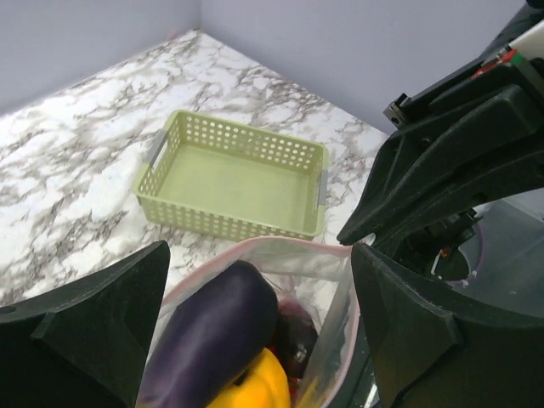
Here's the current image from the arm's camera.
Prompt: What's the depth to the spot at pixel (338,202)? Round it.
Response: 67cm

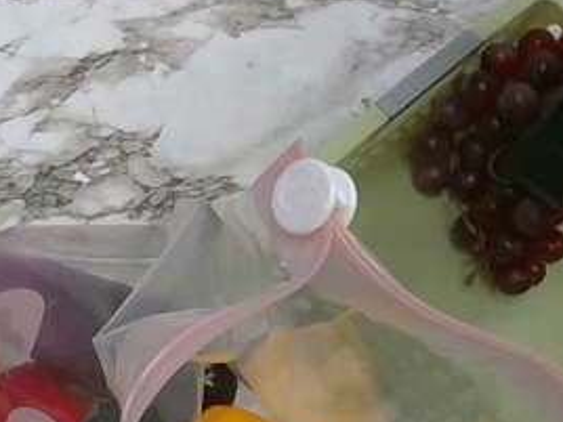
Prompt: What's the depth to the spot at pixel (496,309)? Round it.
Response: 49cm

